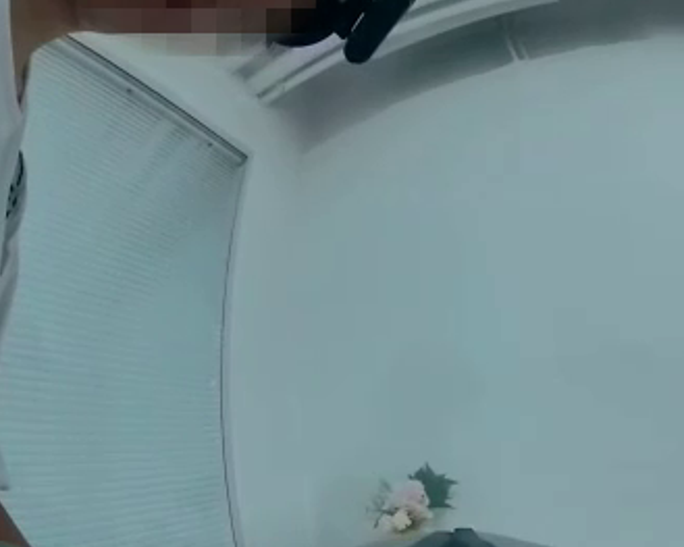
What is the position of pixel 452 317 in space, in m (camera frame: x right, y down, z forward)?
(0.314, 0.118, 0.877)

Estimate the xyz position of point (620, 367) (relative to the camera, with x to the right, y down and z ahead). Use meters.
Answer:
(0.662, 0.190, 0.538)

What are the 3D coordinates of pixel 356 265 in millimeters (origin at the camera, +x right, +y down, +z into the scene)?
(51, -31, 1179)

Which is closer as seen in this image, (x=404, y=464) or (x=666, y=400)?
(x=666, y=400)

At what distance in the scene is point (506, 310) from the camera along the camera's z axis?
783 millimetres

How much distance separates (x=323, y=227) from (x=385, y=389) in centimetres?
72.8

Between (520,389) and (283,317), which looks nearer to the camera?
(520,389)

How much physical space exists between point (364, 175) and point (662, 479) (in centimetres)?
144.3

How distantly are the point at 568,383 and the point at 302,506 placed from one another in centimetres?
98.0

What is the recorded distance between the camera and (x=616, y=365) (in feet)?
1.793

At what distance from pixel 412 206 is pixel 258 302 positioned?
64.3 centimetres

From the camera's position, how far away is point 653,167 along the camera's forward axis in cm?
67.4

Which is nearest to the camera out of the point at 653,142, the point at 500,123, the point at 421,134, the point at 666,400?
the point at 666,400

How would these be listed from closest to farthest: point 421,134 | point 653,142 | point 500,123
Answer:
point 653,142, point 500,123, point 421,134

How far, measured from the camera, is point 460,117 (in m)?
1.192

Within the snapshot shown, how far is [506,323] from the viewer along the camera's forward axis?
2.525 ft

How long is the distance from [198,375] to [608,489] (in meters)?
1.180

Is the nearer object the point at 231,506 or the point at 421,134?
the point at 231,506

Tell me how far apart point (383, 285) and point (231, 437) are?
2.251ft

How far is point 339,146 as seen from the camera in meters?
1.542

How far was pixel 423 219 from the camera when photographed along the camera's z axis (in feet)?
3.556

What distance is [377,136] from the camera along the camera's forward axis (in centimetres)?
141.9

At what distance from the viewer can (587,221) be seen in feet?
2.429
